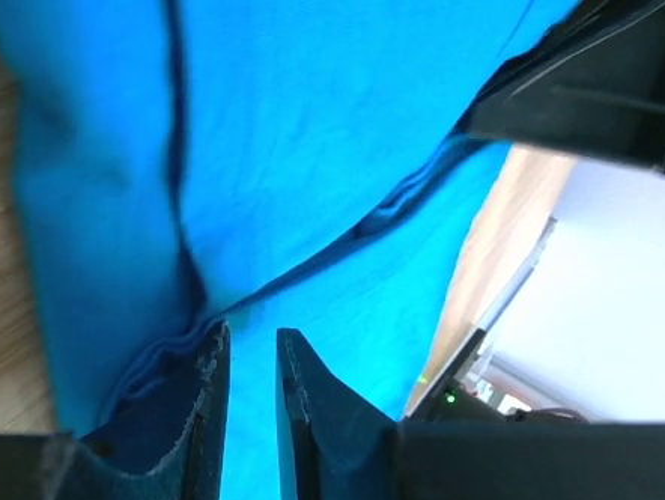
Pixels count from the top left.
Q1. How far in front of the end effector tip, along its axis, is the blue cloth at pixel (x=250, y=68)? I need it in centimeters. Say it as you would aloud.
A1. Two centimetres

